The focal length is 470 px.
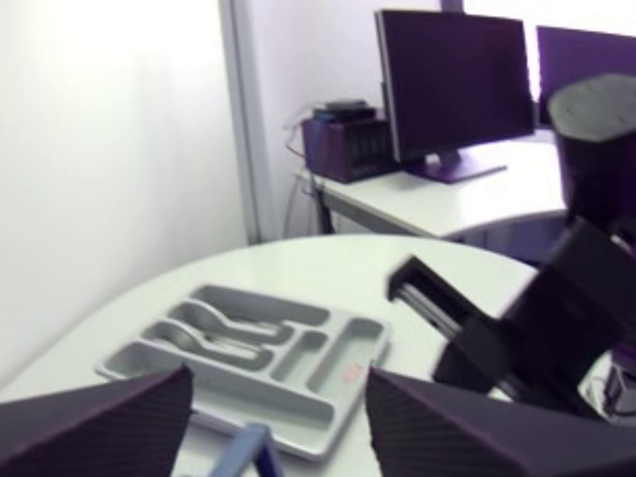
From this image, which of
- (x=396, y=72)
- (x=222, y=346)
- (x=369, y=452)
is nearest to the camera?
(x=369, y=452)

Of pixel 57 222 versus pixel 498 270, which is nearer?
pixel 57 222

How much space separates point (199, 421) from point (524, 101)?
1.57 metres

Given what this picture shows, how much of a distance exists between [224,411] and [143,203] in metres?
0.61

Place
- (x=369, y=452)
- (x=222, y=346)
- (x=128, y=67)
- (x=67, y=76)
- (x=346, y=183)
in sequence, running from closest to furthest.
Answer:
(x=369, y=452) < (x=222, y=346) < (x=67, y=76) < (x=128, y=67) < (x=346, y=183)

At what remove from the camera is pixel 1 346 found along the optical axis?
0.66 m

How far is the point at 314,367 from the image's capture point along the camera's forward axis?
61.7cm

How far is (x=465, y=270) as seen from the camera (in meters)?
0.91

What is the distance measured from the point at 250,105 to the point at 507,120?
99.3 cm

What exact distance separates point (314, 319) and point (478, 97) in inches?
42.14

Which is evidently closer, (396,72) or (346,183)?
(396,72)

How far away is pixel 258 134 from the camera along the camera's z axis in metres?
1.07

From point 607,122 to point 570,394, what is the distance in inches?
4.79

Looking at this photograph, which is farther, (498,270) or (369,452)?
(498,270)

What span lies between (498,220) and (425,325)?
1.778ft

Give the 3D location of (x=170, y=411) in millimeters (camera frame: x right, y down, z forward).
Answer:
(-29, 35, 87)

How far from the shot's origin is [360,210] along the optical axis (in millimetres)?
1387

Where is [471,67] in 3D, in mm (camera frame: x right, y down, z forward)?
(504, -555, 1421)

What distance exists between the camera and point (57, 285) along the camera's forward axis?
31.50 inches

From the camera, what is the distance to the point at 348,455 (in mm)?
516

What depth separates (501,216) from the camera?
118.3 centimetres

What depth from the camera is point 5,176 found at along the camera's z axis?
0.67 m

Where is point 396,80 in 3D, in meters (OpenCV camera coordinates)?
(0.225, -0.446, 1.279)
